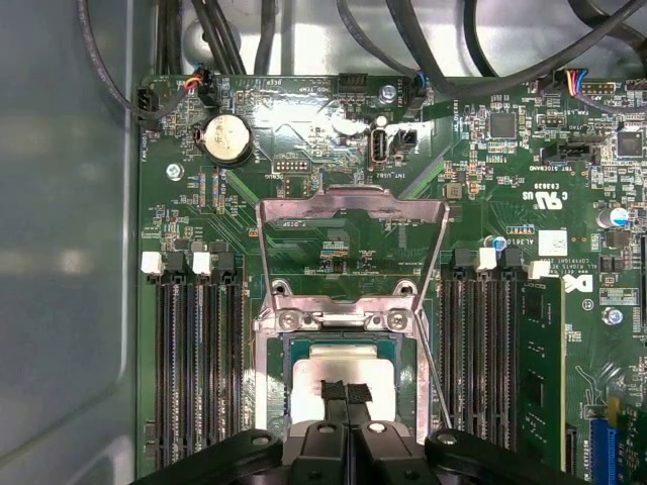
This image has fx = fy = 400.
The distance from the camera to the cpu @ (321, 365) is 16.6 cm.
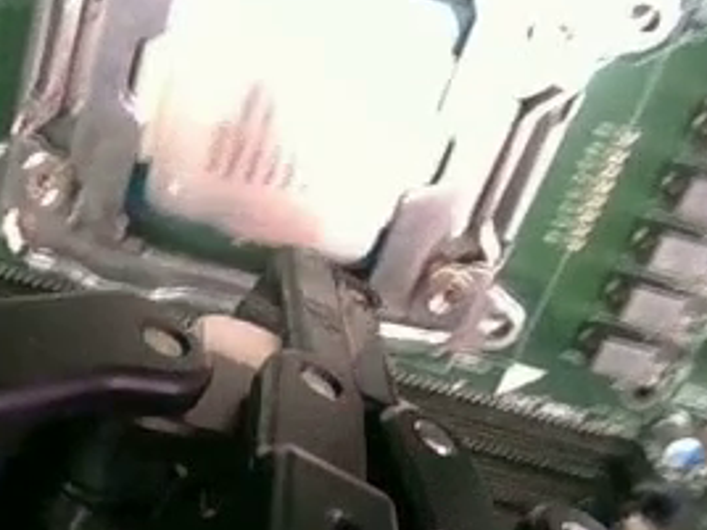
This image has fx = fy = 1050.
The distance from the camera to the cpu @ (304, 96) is 16.4 cm.
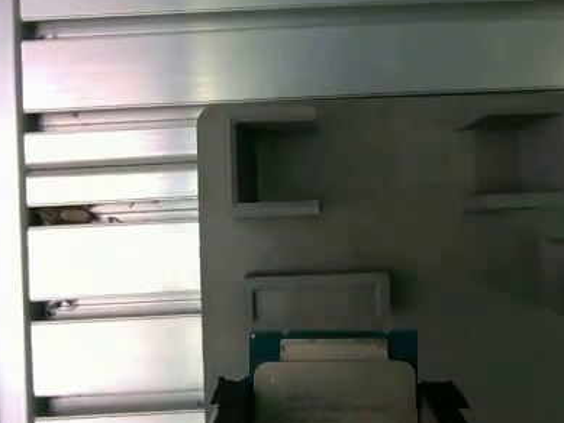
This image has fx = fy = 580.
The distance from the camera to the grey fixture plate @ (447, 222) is 23.6 cm.
